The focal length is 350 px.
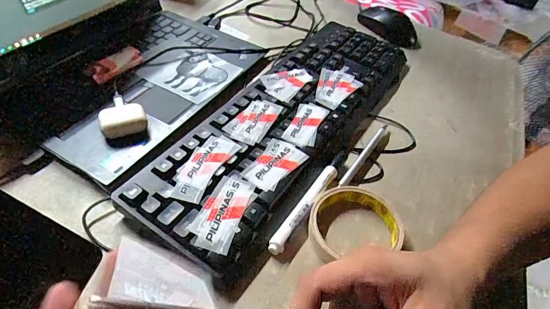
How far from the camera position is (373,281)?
0.204m

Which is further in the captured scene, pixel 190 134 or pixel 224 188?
pixel 190 134

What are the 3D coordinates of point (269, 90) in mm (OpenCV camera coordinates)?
(-6, -82, 437)

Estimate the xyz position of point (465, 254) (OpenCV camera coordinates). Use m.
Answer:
(0.132, 0.070, 0.241)

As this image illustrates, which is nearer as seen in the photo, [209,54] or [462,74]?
[209,54]

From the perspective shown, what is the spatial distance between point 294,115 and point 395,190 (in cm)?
14.2

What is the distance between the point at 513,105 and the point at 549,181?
255 millimetres

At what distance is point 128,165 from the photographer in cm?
37.0

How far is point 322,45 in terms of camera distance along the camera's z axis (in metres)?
0.518

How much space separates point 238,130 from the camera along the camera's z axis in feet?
1.264

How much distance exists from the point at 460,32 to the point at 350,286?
2039 mm

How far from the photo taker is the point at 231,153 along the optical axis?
0.362 metres

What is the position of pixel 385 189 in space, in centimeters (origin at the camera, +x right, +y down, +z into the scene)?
(12.0, 3.9, 37.6)

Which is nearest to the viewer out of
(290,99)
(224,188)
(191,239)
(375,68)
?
(191,239)

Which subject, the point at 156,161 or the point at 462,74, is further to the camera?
the point at 462,74

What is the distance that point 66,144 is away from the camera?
0.382m

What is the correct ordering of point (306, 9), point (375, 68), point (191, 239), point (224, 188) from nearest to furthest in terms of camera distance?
1. point (191, 239)
2. point (224, 188)
3. point (375, 68)
4. point (306, 9)

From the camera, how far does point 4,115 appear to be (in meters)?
0.408

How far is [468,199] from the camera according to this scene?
1.241 feet

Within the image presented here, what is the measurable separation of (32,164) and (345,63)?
1.334ft

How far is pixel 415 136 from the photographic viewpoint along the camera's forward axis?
17.41 inches

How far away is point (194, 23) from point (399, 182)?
0.423 metres

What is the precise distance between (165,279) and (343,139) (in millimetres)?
276
